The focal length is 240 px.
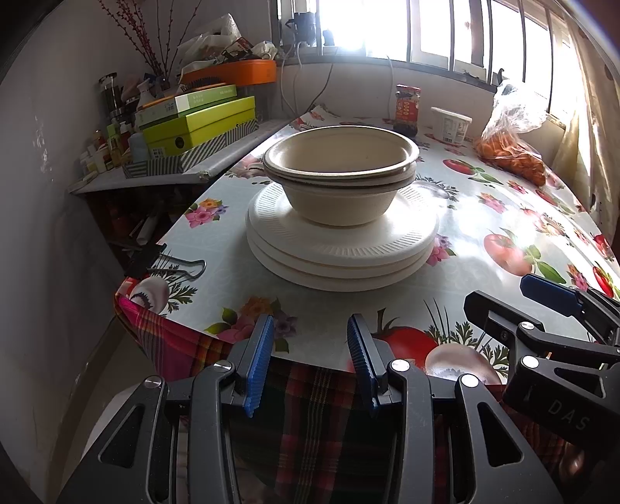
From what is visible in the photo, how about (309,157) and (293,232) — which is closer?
(293,232)

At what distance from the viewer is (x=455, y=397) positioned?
0.061m

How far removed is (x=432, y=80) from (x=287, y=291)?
773mm

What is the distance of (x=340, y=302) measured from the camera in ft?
0.540

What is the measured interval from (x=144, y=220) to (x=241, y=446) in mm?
940

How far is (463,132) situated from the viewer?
459 millimetres

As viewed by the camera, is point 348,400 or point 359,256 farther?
point 359,256

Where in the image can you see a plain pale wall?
(50, 128)

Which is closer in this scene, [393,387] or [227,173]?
[393,387]

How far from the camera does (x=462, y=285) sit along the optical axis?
0.546 ft

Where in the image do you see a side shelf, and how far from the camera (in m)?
[187,178], 0.382 m

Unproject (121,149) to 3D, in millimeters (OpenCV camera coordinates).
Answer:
(-623, -371, 545)

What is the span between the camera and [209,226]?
0.798ft

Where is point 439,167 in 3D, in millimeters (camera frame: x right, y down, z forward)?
(233, -165, 353)

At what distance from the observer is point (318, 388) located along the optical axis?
124mm

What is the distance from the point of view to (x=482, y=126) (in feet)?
1.736

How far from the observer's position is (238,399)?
0.066m

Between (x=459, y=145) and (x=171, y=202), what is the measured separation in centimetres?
94.6

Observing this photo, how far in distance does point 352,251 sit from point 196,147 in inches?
15.70
